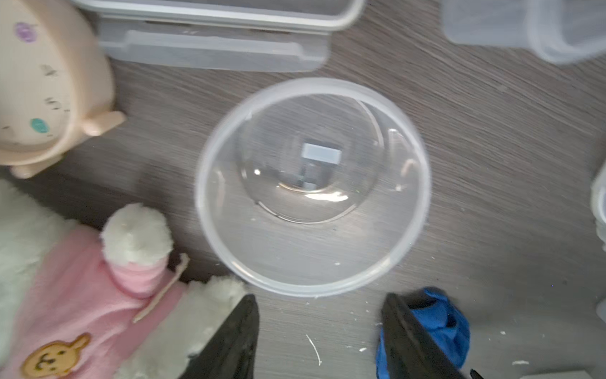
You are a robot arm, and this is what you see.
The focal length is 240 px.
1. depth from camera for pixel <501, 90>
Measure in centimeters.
~19.6 cm
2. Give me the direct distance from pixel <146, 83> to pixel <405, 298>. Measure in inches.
~14.2 in
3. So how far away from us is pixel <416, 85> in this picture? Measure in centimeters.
~19.3 cm
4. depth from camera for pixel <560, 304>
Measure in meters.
~0.342 m
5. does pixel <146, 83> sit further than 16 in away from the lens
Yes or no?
no
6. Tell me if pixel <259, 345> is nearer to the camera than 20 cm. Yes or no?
no
